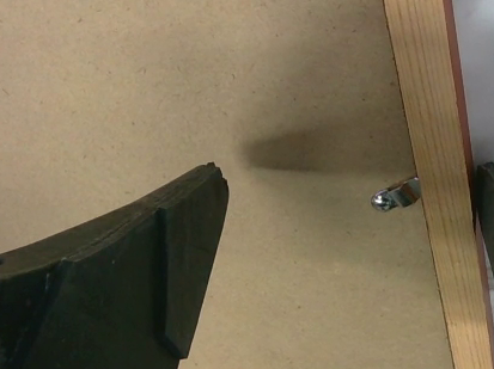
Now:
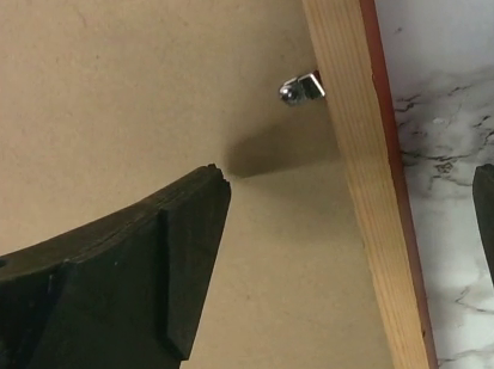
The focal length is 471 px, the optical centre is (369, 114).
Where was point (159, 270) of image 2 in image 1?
on the gripper
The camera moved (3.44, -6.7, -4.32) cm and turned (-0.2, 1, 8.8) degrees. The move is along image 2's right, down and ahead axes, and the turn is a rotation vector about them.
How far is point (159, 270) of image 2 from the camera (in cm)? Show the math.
In image 1: it moves with the camera, so can't triangulate
Depth ≈ 10.0 cm
